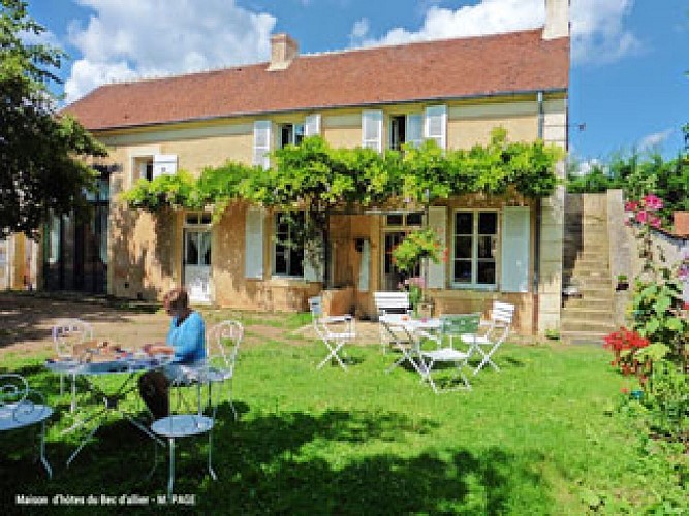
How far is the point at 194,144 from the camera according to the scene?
12.7 m

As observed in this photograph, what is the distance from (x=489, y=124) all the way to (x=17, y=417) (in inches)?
380

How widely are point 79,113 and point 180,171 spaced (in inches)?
261

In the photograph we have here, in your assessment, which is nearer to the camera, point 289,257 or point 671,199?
point 289,257

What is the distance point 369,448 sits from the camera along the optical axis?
11.9ft

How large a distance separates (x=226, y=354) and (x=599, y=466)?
4984 millimetres

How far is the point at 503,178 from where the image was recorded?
28.2ft

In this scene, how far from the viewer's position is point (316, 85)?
12.3 meters

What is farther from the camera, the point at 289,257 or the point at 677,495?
the point at 289,257

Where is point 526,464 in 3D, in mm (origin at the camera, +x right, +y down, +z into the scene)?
(1410, 1606, 3385)

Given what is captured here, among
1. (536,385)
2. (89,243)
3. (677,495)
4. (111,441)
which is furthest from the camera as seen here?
(89,243)

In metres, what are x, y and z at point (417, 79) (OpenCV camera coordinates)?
(1.87, -4.54, 11.13)

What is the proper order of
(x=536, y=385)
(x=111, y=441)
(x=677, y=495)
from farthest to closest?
(x=536, y=385) → (x=111, y=441) → (x=677, y=495)

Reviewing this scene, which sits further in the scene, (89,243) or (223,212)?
(89,243)

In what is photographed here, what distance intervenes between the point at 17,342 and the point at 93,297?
6.50 metres

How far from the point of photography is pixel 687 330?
430cm

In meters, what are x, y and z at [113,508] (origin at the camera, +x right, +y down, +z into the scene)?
(-1.45, 1.57, 2.74)

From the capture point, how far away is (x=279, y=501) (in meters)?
2.84

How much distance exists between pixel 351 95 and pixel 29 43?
7513 millimetres

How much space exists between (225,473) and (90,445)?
1284mm

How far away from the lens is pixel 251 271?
470 inches

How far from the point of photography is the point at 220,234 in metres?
12.4

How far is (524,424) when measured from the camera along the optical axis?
4199 millimetres
